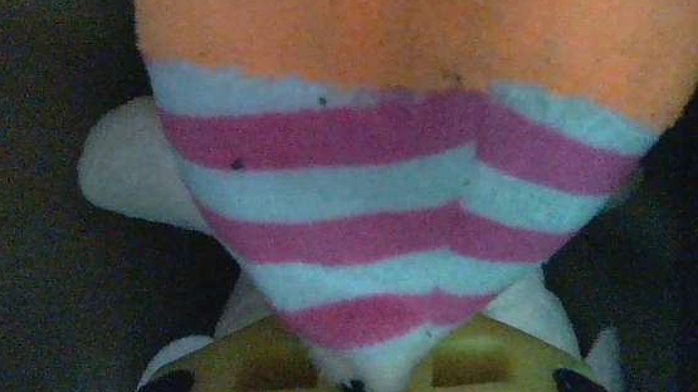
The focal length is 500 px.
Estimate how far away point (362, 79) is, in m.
0.051
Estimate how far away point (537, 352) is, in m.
0.070
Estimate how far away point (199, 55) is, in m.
0.053
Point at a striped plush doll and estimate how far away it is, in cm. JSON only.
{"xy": [423, 38], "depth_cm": 5.0}
